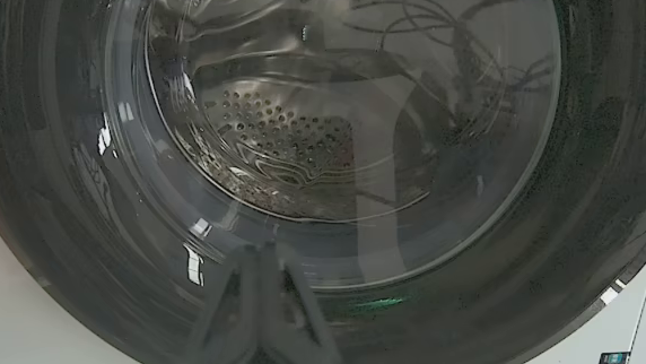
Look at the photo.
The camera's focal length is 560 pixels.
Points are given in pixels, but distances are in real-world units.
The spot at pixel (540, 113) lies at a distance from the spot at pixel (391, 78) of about 93 millimetres.
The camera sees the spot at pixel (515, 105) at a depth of 353 millimetres.
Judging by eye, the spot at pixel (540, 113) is 348 millimetres from the camera.
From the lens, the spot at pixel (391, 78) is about 364 millimetres away.
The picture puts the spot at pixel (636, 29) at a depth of 298 millimetres.
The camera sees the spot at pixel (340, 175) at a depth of 397 millimetres.
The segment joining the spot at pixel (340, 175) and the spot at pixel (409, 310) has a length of 105 millimetres.
